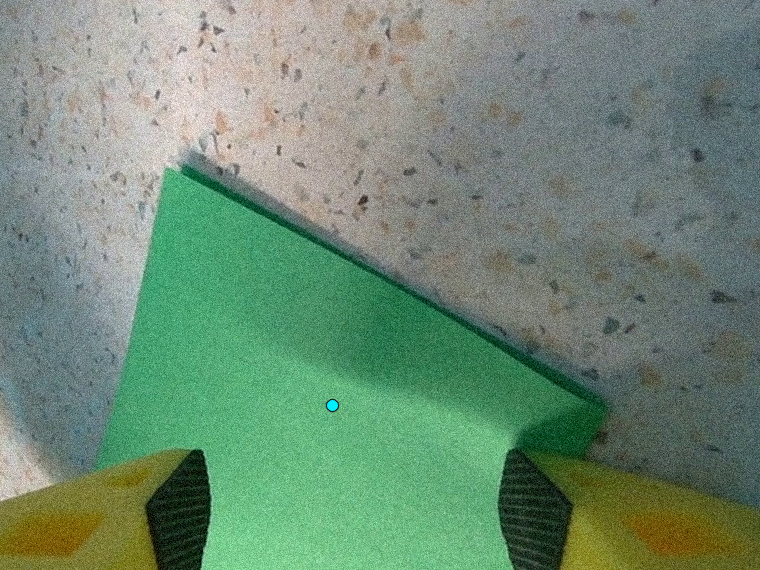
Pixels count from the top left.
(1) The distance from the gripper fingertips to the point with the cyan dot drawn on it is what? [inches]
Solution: 0.8 inches.
